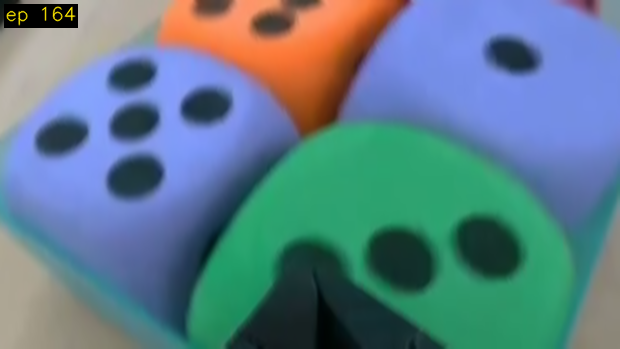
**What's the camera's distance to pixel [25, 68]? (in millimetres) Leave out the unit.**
315

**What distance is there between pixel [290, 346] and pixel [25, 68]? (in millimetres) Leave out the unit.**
311

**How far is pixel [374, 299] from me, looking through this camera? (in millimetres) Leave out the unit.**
88

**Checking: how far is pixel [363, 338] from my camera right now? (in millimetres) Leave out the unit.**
75

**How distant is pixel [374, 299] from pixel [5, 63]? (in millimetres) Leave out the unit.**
318

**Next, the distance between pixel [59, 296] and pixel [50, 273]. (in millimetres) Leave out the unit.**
13

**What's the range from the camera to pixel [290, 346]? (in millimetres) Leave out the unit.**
70

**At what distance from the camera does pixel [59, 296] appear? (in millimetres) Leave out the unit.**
215

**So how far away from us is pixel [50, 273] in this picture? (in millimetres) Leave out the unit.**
223

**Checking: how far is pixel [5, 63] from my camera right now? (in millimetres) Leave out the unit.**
320

